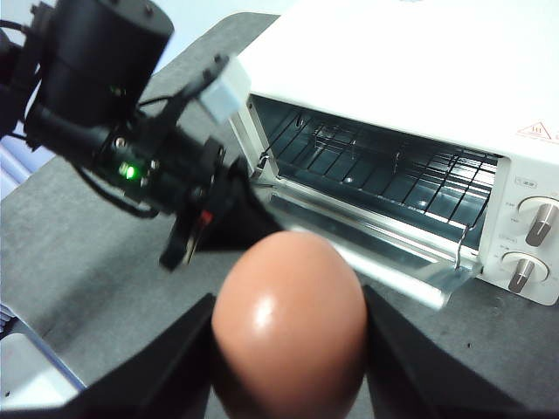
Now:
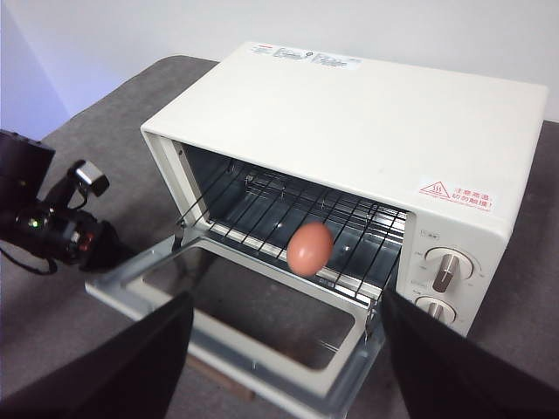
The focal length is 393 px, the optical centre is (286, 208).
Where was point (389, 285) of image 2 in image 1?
[470, 240]
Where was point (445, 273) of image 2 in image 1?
[543, 224]
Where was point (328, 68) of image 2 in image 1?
[406, 5]
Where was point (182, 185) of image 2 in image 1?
[250, 136]
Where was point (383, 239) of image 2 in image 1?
[464, 193]
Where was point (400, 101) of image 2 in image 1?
[491, 35]
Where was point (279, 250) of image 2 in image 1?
[348, 201]
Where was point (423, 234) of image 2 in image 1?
[517, 182]
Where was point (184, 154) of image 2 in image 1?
[254, 107]
